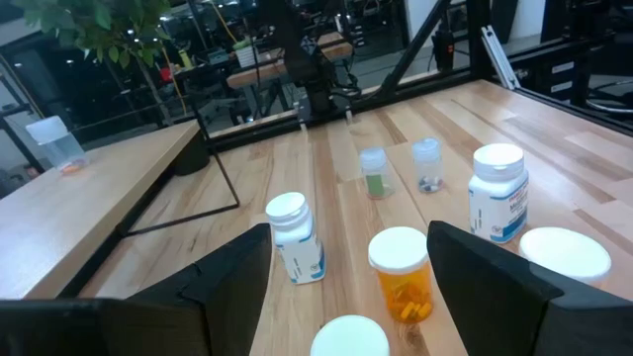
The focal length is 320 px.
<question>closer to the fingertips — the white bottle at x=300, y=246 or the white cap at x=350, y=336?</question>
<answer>the white cap</answer>
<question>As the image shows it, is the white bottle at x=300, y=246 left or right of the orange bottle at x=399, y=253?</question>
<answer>left</answer>
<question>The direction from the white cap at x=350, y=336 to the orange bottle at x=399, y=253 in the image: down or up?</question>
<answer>up</answer>
